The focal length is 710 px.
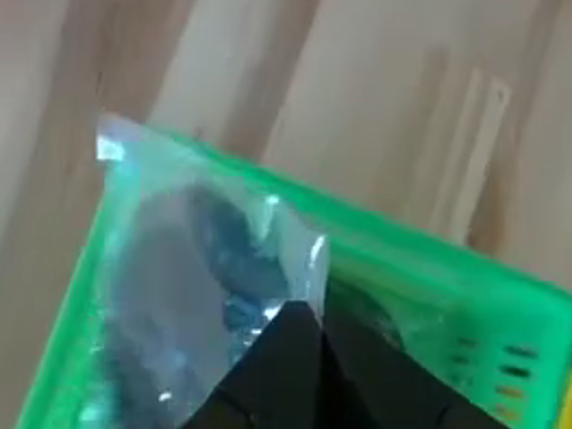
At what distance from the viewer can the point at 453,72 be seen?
0.29 m

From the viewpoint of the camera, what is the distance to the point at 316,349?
3.47 inches

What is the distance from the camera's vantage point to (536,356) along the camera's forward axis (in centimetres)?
22.7

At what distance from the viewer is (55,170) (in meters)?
0.25

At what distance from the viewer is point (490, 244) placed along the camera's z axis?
29.0 centimetres

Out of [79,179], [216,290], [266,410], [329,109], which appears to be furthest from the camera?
[329,109]

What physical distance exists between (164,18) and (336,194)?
3.66 inches

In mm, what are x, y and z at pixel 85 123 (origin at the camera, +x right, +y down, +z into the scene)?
(-72, -33, 251)

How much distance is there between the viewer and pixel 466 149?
0.957ft

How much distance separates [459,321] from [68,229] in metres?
0.14

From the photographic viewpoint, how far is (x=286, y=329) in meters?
0.09

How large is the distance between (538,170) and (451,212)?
45 mm

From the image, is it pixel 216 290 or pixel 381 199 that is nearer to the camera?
pixel 216 290

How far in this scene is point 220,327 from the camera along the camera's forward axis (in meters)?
0.13

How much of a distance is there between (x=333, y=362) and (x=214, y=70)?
0.20m

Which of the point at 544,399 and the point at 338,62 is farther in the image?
the point at 338,62

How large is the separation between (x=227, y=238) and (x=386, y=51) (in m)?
0.17

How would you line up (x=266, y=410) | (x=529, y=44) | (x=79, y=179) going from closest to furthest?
1. (x=266, y=410)
2. (x=79, y=179)
3. (x=529, y=44)

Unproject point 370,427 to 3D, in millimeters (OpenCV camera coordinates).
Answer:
(9, 22, 72)

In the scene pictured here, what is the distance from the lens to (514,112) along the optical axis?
0.984 feet

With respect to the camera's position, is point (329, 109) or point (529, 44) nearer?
point (329, 109)

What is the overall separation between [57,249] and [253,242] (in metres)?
0.13

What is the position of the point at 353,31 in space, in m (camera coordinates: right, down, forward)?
(0.026, -0.073, 0.284)
